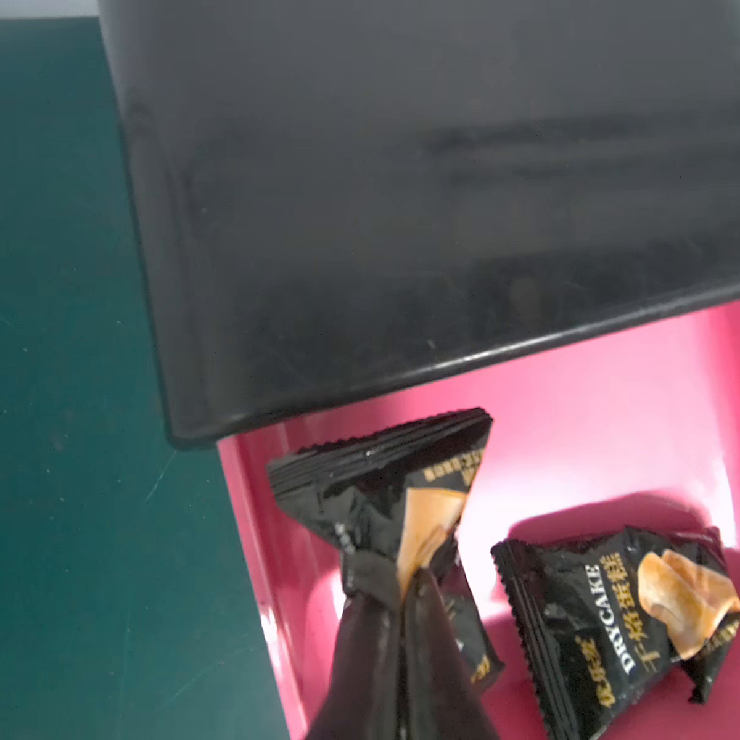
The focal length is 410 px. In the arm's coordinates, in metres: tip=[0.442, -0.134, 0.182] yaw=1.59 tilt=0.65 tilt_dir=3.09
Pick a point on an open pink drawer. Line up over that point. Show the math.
Open pink drawer: pixel (653, 411)
Where the gripper would land: (392, 497)
Error right in the image ≈ 0.106 m
Error up in the image ≈ 0.044 m
Image right, in the arm's axes = (cos(yaw), sin(yaw)) = (cos(1.59), sin(1.59)) = (-0.019, 1.000)
Image up, in the arm's axes = (-sin(yaw), cos(yaw)) = (-1.000, -0.019)
Move = error right * image right + error up * image up = 0.106 * (-0.019, 1.000) + 0.044 * (-1.000, -0.019) = (-0.046, 0.105) m
Goal = tip + move = (0.442, -0.134) + (-0.046, 0.105) = (0.396, -0.029) m
Length of the move = sqrt((-0.046)^2 + 0.105^2) = 0.115 m
Lined up before the move (within 0.02 m)? 0.115 >= 0.02, so no
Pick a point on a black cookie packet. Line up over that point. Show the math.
Black cookie packet: pixel (382, 494)
Where the gripper would land: (392, 497)
Error right in the image ≈ -0.007 m
Error up in the image ≈ 0.022 m
Image right, in the arm's axes = (cos(yaw), sin(yaw)) = (cos(1.59), sin(1.59)) = (-0.019, 1.000)
Image up, in the arm's axes = (-sin(yaw), cos(yaw)) = (-1.000, -0.019)
Move = error right * image right + error up * image up = -0.007 * (-0.019, 1.000) + 0.022 * (-1.000, -0.019) = (-0.022, -0.007) m
Goal = tip + move = (0.442, -0.134) + (-0.022, -0.007) = (0.420, -0.141) m
Length of the move = sqrt((-0.022)^2 + (-0.007)^2) = 0.023 m
Lined up before the move (within 0.02 m)? 0.023 >= 0.02, so no
